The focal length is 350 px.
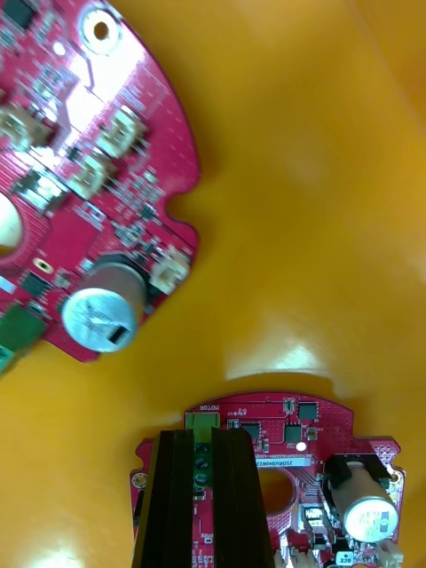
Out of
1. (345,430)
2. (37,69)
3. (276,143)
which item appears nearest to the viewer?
(37,69)

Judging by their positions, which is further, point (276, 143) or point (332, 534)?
point (332, 534)

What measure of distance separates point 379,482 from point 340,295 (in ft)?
0.192

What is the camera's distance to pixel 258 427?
0.110 m

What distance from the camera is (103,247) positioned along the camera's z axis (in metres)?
0.084

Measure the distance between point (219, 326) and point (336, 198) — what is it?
0.050 meters

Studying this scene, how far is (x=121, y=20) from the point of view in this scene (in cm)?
6.5

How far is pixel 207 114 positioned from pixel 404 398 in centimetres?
11.4

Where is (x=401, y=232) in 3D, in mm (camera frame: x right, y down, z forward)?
(58, -12, 101)

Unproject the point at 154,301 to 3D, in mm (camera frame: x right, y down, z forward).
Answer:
(-13, 7, 89)

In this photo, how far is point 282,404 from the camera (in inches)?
4.35

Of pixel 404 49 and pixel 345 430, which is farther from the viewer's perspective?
pixel 345 430

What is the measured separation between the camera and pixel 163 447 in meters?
0.098

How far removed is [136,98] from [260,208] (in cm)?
4.2

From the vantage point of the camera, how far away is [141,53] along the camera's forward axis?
0.221 feet

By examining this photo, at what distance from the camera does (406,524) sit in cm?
14.3

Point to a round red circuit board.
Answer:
(307,439)

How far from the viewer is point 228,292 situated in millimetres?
102
